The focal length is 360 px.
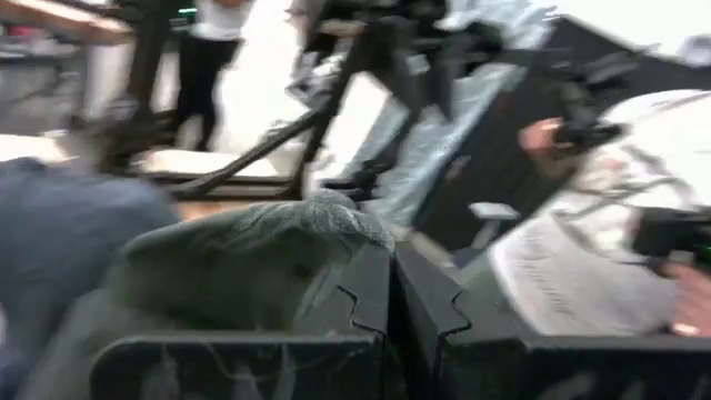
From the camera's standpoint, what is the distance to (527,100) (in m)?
2.28

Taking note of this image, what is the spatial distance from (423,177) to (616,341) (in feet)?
9.04

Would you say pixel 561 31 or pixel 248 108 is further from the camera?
pixel 248 108

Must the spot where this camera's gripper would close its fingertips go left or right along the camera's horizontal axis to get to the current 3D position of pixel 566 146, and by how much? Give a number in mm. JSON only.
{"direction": "right", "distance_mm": 441}

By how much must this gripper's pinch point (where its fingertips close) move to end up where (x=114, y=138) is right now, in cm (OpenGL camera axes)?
(-37.6, 11.7, -42.8)

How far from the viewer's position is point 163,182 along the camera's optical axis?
67.4cm

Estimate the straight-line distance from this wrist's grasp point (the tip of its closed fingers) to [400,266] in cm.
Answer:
2.2

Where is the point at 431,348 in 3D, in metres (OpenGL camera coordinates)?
(0.013, -0.027, -0.066)

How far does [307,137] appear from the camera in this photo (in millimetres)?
772

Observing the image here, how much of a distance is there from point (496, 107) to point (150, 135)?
226.8 centimetres

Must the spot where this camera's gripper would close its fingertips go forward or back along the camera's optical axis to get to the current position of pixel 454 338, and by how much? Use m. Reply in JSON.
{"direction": "back", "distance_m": 0.052}

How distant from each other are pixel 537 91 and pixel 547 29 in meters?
0.36

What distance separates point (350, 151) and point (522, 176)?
1590mm

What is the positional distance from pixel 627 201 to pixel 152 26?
1.06 meters

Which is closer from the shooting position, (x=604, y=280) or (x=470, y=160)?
(x=604, y=280)

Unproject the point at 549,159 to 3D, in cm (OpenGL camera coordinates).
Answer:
(44.3, 10.2, -82.9)

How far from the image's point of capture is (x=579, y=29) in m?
2.00

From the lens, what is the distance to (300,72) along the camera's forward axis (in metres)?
3.01

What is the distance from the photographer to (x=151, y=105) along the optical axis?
21.36 inches

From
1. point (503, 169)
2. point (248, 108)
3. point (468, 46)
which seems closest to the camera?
point (468, 46)

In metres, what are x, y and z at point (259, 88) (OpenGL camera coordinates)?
(-0.942, 1.098, -3.429)

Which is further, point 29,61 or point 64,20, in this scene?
point 29,61

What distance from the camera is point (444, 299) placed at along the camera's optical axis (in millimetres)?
70

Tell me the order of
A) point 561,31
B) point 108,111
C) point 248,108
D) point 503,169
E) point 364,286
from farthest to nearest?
point 248,108 > point 503,169 > point 561,31 > point 108,111 > point 364,286

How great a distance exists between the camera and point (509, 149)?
2394 millimetres

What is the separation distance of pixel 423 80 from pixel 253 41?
11.307ft

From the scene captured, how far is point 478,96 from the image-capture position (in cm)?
242.5
